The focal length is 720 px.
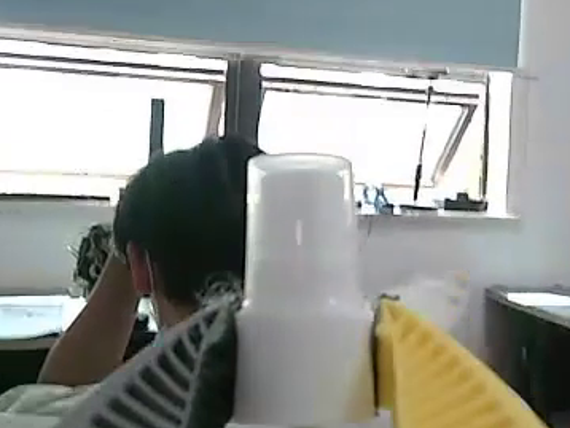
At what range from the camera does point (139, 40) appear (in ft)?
8.34

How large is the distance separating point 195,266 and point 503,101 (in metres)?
2.50

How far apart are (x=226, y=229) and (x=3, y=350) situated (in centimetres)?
140.7

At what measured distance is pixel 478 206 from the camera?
9.772 feet

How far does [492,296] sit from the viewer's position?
280.3cm

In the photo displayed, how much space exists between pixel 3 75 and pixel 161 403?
2.78 meters

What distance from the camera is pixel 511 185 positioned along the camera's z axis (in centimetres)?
290.3

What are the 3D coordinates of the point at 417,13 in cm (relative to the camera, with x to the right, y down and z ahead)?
(52.4, -79.1, 277.2)

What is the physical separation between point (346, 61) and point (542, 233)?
108.4 cm

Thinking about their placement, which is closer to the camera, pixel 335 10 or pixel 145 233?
pixel 145 233

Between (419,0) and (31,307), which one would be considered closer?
(31,307)

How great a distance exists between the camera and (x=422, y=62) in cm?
277.1

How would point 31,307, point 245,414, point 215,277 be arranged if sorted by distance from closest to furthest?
point 245,414 → point 215,277 → point 31,307

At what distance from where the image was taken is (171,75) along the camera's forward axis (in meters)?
2.75

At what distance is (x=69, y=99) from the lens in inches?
106.21

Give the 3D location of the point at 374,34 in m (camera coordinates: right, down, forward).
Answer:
(0.349, -0.699, 2.743)

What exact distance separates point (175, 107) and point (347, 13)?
0.75 m

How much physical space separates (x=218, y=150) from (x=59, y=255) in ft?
6.78

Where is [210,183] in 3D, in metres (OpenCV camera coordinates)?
(-0.071, -0.029, 0.689)

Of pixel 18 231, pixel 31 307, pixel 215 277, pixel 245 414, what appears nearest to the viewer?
pixel 245 414

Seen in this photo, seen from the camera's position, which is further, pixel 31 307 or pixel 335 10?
pixel 335 10

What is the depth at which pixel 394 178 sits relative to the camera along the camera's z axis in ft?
9.64

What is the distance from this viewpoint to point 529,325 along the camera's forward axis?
2.64 meters
